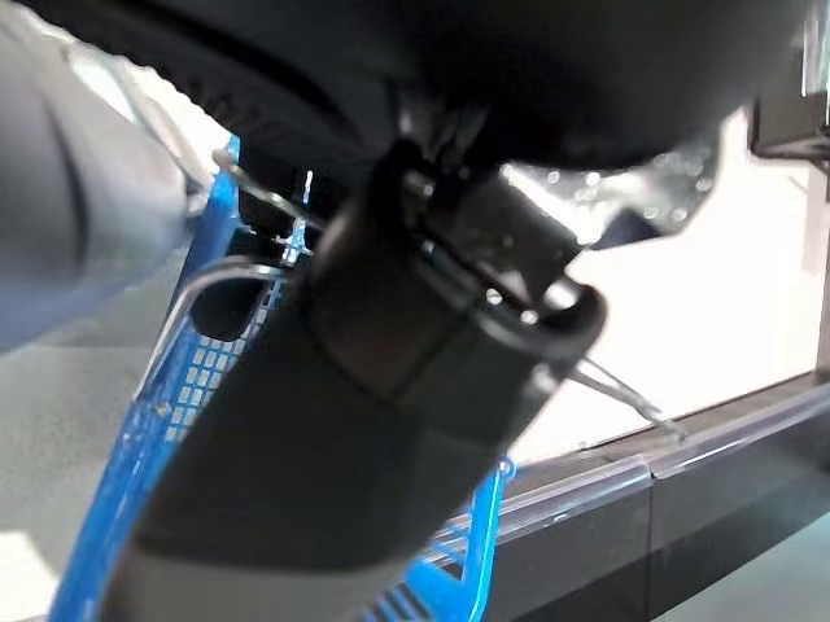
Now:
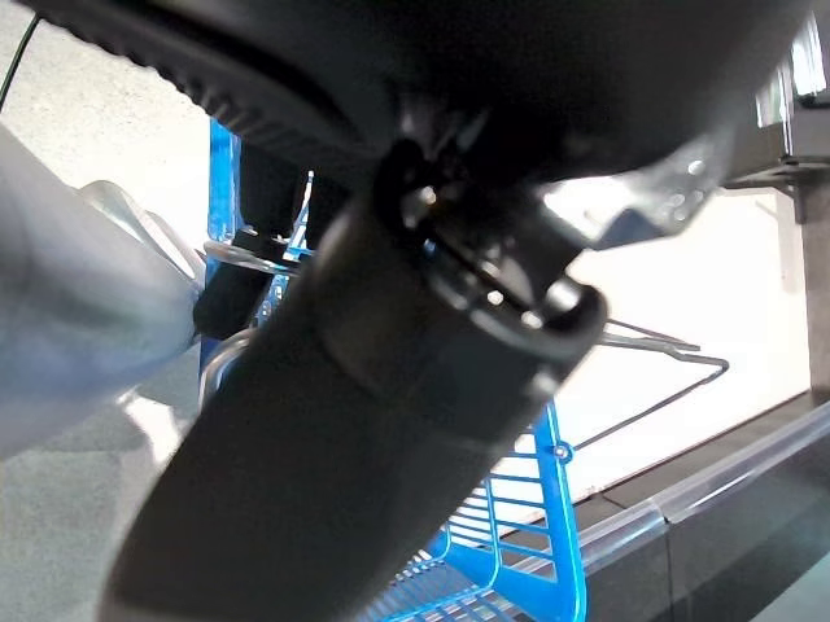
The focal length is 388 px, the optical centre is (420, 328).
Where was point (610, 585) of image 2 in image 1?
[591, 528]
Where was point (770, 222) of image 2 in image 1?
[800, 197]
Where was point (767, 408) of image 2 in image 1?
[768, 385]
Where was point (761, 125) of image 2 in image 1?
[804, 93]
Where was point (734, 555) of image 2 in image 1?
[715, 516]
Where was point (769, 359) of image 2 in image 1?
[778, 337]
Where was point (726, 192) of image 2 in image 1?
[758, 161]
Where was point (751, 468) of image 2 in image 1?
[743, 437]
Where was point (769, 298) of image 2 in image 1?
[787, 276]
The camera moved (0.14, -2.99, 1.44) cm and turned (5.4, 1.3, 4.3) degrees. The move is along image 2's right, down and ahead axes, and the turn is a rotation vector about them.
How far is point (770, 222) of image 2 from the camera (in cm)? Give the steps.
Same point in image 1: (800, 197)
Lens distortion: small
With the camera's turn undone = (800, 197) rotated by (-5.4, -1.3, -4.3) degrees = (763, 213)
Shift in y = 213 - 222 = -9 px, too small to triangulate
Depth ~ 94.0 cm
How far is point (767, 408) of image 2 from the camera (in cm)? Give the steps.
Same point in image 1: (768, 385)
Lens distortion: small
With the camera's turn undone = (768, 385) rotated by (-5.4, -1.3, -4.3) degrees = (762, 395)
Shift in y = 395 - 408 = -13 px
Pixels from centre = 395 - 328 = 67 px
Depth = (focal length * move down - pixels from centre * move ahead) / shift = (388 * (-2.99) - 67 * 1.44) / (-13) = (-1160.12 - 96.48) / (-13) = -1256.6 / (-13) = 96.7 cm
